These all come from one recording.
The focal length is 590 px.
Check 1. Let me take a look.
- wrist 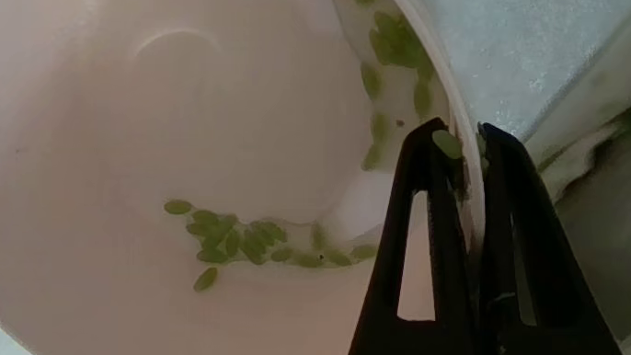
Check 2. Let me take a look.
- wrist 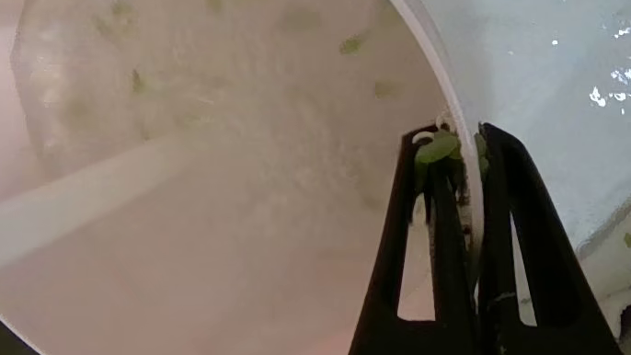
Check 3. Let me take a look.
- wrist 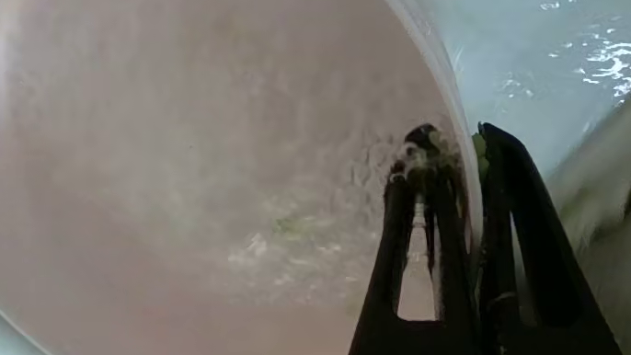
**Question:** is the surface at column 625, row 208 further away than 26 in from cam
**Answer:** No

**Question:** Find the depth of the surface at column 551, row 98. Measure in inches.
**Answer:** 14.0 in

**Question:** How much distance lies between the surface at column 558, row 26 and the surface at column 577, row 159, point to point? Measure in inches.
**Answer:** 3.4 in

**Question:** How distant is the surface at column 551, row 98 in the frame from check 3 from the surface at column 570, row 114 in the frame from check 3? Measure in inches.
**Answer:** 0.6 in

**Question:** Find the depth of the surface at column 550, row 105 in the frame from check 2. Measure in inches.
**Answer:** 11.7 in

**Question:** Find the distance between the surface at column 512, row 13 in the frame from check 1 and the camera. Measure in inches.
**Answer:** 14.6 in

